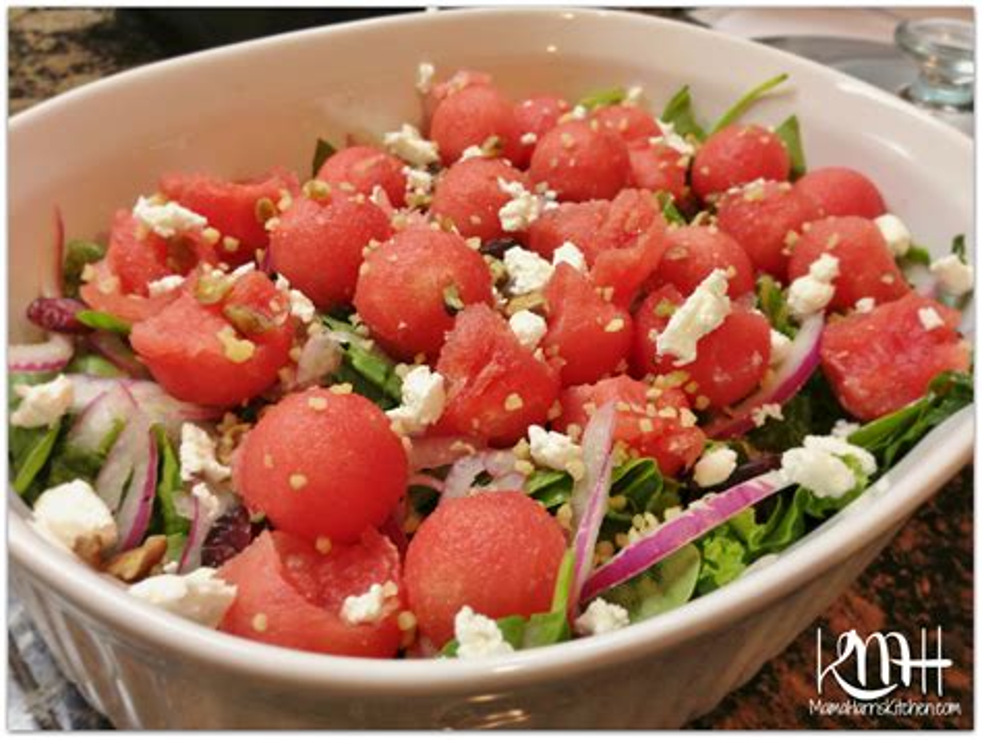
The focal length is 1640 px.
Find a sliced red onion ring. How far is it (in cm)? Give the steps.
Location: (591, 494)
Edge pixels: (574, 610), (608, 403)
Size in the image = sqrt((608 - 574)^2 + (610 - 403)^2) = 210 px
Actual size: about 3.6 cm
Depth = focal length * actual size / size in the image = 1640 * 3.6 / 210 = 28.1 cm
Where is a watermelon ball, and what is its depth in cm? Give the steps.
Location: (313, 593)
Edge pixels: (218, 575), (402, 602)
Size in the image = sqrt((402 - 218)^2 + (602 - 575)^2) = 186 px
Actual size: about 3.0 cm
Depth = focal length * actual size / size in the image = 1640 * 3.0 / 186 = 26.5 cm
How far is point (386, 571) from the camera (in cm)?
26.9
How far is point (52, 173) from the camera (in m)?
0.32
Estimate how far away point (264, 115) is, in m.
0.36
